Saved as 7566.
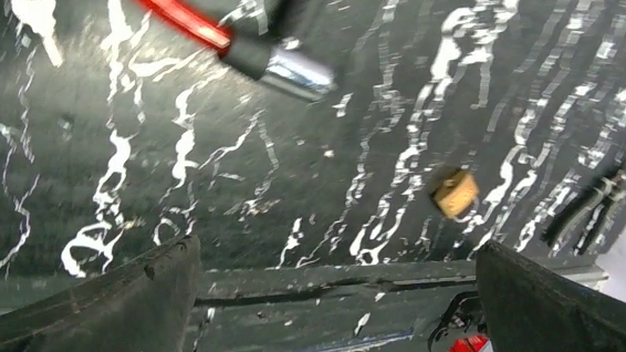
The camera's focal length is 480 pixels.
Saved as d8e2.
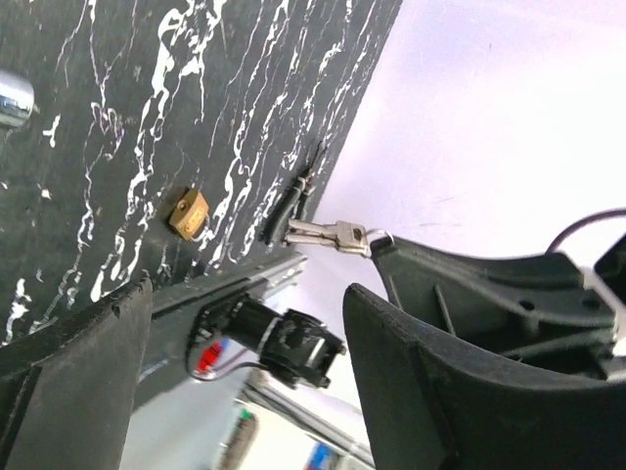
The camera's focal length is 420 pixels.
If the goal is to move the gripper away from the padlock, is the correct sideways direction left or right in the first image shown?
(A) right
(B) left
(B)
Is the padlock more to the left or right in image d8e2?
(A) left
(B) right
(A)
